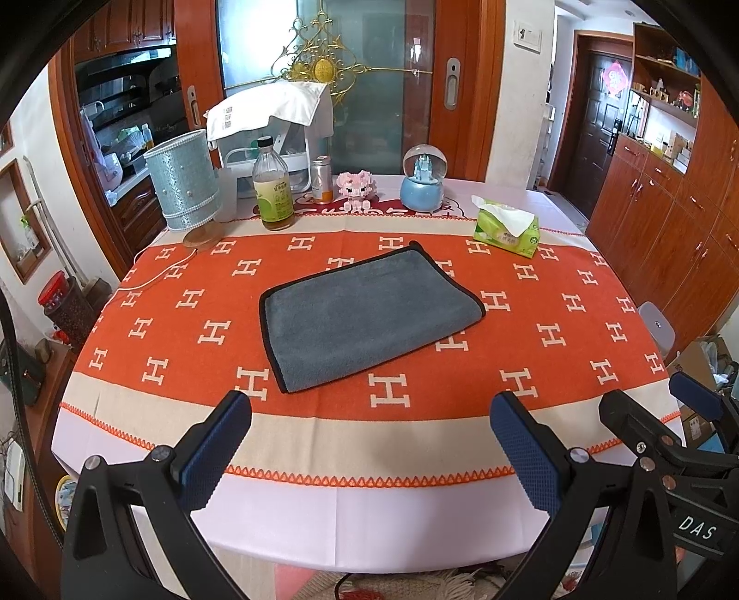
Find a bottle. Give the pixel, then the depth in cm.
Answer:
(273, 189), 49.1 cm

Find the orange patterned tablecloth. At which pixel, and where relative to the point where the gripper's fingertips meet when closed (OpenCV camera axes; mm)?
[531, 332], offset (252, -5, 254)

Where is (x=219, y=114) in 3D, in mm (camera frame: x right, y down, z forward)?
(-365, -489, 500)

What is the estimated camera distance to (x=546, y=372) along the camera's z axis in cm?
33.8

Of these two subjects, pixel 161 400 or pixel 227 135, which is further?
pixel 227 135

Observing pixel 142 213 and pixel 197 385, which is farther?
pixel 142 213

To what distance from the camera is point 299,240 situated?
53.8 centimetres

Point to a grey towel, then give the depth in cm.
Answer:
(365, 313), 39.6 cm

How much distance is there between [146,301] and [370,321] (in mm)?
439

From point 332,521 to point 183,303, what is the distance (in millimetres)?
420

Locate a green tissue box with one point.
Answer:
[506,228]

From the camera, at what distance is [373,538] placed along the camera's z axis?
21.7 centimetres

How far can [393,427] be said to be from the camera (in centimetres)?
30.0

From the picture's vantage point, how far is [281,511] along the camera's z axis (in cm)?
23.3

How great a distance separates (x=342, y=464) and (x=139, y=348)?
380 mm

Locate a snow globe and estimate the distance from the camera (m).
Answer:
(423,177), 0.568 m

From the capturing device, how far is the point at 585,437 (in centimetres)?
26.7

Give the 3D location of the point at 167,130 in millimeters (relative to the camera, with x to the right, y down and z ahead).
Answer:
(-1449, -1318, 1347)

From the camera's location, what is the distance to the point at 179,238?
0.570 m

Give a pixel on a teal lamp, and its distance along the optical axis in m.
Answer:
[184,184], 0.407 m

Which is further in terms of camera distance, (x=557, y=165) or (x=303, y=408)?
(x=557, y=165)

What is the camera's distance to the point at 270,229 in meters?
0.566

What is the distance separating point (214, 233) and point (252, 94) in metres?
0.356
